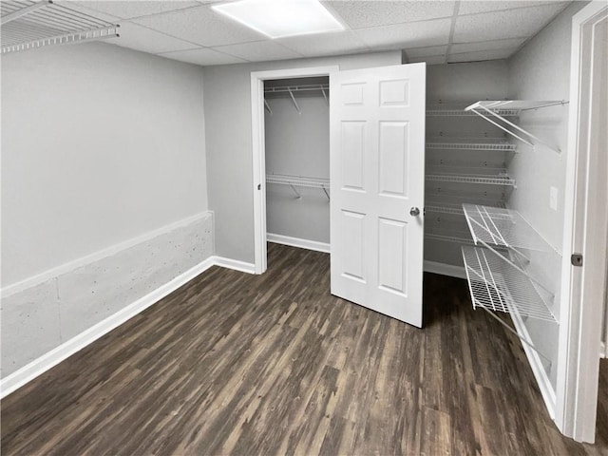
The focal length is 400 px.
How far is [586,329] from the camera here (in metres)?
1.83

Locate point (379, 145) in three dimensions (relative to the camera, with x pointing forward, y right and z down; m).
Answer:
(3.02, 0.58, -0.63)

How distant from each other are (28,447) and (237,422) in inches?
38.9

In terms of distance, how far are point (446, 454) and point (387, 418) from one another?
33 centimetres

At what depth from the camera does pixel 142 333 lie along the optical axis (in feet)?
9.70

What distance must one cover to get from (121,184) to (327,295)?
6.45 feet

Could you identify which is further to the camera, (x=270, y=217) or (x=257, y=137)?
(x=270, y=217)

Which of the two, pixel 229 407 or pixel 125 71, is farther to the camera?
pixel 125 71

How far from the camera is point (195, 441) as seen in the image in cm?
194

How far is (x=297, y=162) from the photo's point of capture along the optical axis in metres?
4.86

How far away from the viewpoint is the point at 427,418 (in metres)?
2.08

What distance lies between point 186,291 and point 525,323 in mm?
2803

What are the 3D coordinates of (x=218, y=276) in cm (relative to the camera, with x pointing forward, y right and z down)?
(403, -86, 50)

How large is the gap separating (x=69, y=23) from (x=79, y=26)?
0.05 meters

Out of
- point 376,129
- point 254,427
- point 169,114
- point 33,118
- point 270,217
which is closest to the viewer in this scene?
point 254,427

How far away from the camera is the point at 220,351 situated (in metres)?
2.73

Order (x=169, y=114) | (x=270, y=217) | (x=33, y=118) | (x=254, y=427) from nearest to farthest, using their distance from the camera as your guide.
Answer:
(x=254, y=427) < (x=33, y=118) < (x=169, y=114) < (x=270, y=217)

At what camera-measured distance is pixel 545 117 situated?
2.29m

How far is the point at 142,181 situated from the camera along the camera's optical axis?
330cm

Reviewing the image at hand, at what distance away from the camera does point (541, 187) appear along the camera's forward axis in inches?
93.6

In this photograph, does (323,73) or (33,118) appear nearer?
(33,118)

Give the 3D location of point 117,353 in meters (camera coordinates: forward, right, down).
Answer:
(2.70, -1.27, 0.86)

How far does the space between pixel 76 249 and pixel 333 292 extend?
6.81 feet
